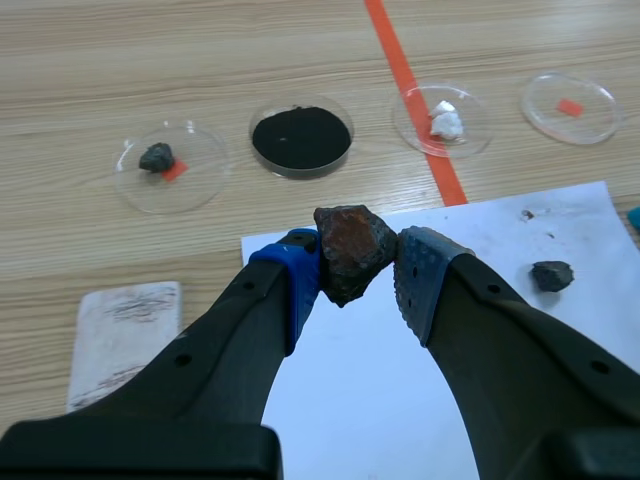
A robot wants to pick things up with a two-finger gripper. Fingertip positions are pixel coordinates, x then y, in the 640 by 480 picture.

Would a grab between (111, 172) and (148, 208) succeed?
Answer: No

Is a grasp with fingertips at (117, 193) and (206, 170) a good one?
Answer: No

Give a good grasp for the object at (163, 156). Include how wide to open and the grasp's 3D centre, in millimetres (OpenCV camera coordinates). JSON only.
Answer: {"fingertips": [[117, 189], [198, 143]], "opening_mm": 74, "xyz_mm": [-132, -66, 315]}

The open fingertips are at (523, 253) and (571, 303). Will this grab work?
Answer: Yes

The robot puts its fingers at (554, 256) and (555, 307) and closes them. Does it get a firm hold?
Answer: Yes

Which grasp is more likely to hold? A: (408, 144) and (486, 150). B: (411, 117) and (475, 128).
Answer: B

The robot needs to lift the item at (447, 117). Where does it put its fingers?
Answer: [[417, 121], [469, 128]]

